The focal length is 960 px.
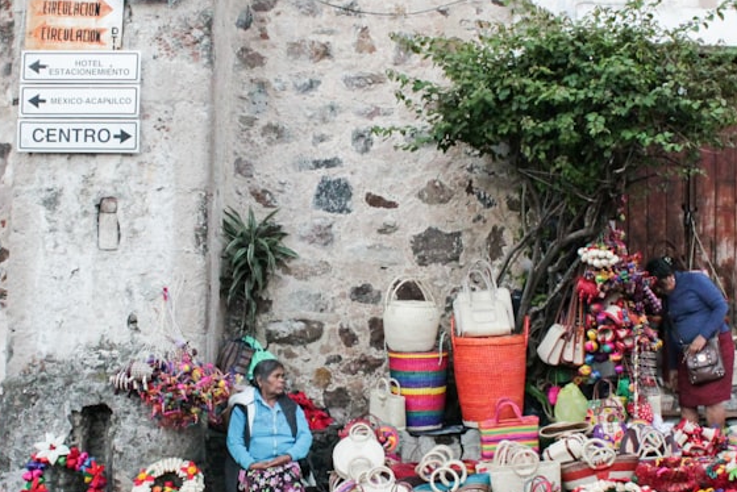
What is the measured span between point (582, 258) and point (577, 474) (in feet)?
4.01

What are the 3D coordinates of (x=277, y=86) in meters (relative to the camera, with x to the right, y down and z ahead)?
(-0.58, -1.00, 6.06)

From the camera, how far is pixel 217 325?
5.59 metres

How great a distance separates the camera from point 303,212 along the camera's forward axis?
6013mm

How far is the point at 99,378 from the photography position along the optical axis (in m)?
5.05

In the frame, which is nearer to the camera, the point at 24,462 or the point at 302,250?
the point at 24,462

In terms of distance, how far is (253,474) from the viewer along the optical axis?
190 inches

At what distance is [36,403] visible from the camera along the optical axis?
16.5ft

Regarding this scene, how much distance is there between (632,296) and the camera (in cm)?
576

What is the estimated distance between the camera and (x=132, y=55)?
5.23m

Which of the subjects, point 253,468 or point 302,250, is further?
point 302,250

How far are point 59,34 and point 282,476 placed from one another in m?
2.68

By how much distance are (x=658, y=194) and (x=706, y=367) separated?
1195 mm

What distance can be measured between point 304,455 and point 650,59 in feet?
9.37

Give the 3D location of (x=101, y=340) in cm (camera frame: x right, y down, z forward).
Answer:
(-143, 51, 508)

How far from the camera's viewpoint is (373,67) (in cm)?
609

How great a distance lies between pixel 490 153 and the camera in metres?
5.84

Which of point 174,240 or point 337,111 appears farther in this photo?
point 337,111

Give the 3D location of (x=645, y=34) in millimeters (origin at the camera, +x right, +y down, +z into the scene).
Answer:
(1548, -1180, 5514)

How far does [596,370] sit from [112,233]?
9.45ft

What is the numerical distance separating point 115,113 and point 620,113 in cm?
268
